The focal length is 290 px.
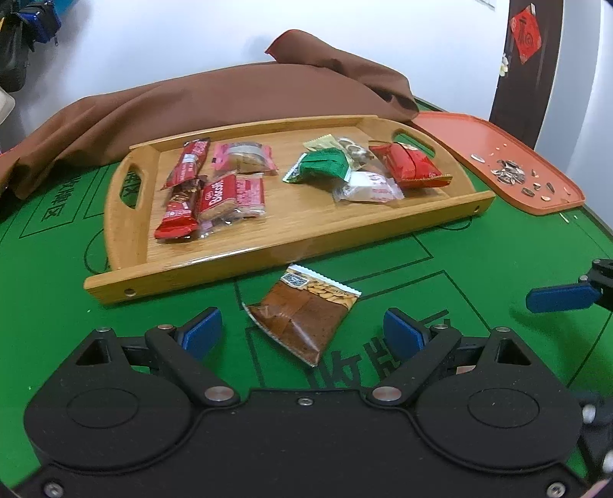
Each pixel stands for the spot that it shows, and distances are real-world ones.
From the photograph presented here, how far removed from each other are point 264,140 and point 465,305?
1.015ft

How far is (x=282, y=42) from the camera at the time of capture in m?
0.581

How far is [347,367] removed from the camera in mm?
152

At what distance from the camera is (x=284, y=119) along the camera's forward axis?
384mm

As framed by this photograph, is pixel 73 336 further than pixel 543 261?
No

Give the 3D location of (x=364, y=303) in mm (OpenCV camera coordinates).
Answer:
(40, 42, 188)

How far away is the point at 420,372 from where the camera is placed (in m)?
0.068

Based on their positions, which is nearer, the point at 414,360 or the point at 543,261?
the point at 414,360

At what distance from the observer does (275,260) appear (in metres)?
0.199

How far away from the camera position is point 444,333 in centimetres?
9.1

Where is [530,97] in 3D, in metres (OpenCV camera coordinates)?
(1.538, -0.987, 1.309)

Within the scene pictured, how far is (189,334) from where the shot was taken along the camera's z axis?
0.350 ft

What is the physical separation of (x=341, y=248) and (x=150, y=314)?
0.148 m

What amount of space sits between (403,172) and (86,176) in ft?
1.372

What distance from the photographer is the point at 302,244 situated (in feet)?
0.648

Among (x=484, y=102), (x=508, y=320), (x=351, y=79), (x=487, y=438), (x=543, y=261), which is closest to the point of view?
(x=487, y=438)

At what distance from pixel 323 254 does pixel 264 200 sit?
7.8cm

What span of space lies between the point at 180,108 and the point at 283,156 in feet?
0.585

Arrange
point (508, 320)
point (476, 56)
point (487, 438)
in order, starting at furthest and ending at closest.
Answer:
1. point (476, 56)
2. point (508, 320)
3. point (487, 438)

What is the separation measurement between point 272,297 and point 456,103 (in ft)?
4.454

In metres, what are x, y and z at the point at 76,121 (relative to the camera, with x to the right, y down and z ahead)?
(-0.322, -0.169, 0.278)

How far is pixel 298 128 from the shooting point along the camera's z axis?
15.57 inches
